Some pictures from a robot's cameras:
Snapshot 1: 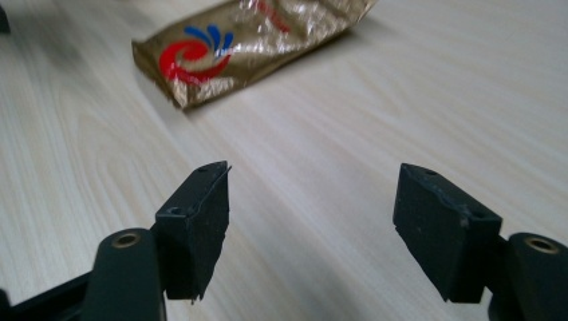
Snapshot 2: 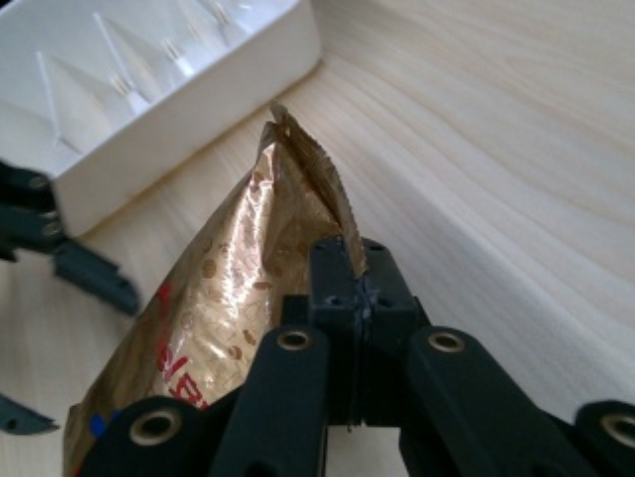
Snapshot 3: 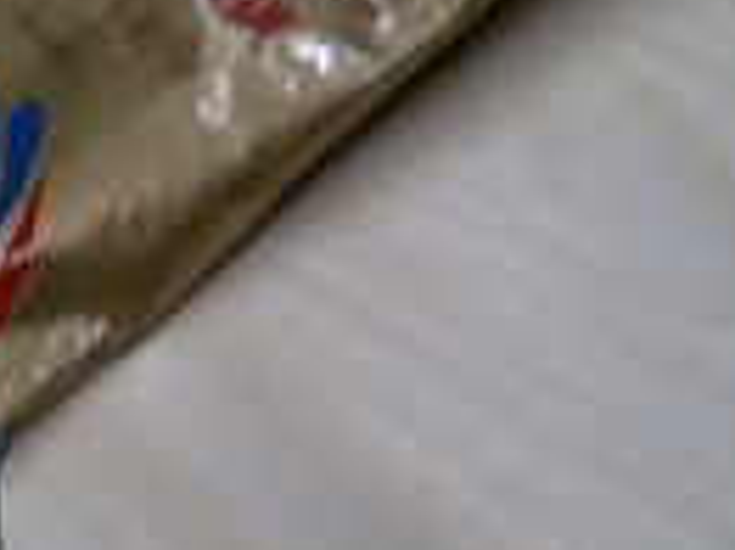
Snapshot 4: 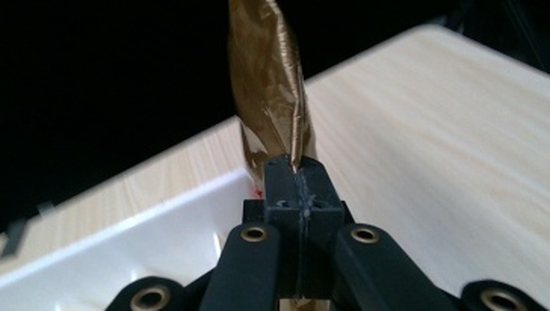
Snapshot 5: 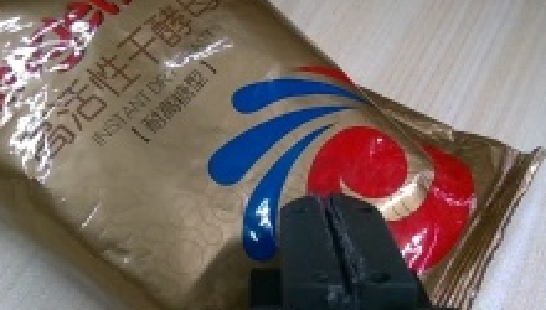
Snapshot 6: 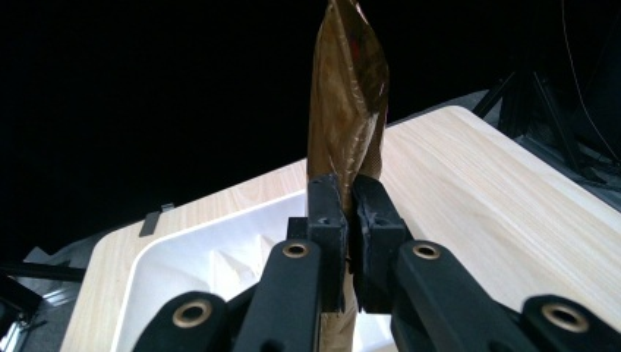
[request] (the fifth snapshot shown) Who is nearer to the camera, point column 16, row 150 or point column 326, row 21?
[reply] point column 16, row 150
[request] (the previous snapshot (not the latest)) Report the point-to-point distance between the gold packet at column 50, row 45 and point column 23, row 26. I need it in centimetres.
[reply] 0.7cm
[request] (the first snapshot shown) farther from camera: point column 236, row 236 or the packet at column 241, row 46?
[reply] the packet at column 241, row 46
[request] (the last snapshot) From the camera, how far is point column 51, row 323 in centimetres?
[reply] 119.2cm
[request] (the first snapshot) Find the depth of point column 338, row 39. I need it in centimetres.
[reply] 25.5cm
